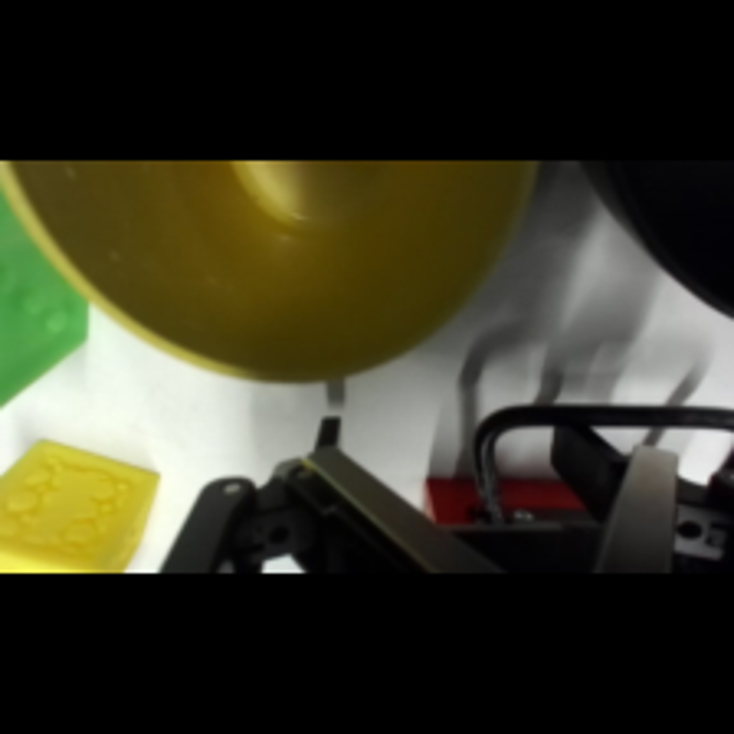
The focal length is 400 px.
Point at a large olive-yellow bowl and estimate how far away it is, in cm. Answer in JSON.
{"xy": [280, 263], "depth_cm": 11.5}
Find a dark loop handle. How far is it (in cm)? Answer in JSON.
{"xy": [548, 424], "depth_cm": 13.6}
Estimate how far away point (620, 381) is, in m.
0.174
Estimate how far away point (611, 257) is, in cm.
14.8
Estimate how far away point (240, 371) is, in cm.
7.4
